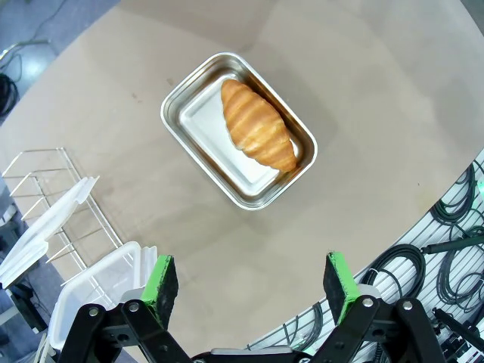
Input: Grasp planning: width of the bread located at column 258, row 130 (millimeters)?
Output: ~67 mm
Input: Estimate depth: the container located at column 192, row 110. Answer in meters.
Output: ~0.38 m
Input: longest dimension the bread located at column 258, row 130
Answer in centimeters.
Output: ~13 cm
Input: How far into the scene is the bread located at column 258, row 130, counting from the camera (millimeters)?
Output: ~335 mm
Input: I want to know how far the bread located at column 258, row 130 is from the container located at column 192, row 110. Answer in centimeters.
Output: ~11 cm
